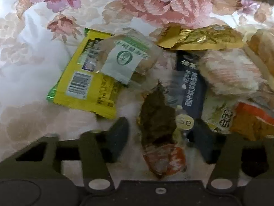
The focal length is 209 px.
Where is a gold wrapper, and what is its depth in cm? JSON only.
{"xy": [200, 40], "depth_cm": 24.3}
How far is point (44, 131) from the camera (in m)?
0.134
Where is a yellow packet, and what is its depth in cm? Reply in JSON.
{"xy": [83, 82], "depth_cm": 16.5}
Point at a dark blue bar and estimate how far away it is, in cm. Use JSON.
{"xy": [190, 82], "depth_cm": 20.8}
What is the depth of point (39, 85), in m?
0.160
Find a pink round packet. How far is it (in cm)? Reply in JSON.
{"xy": [231, 71], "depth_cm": 20.5}
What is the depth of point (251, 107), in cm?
19.1
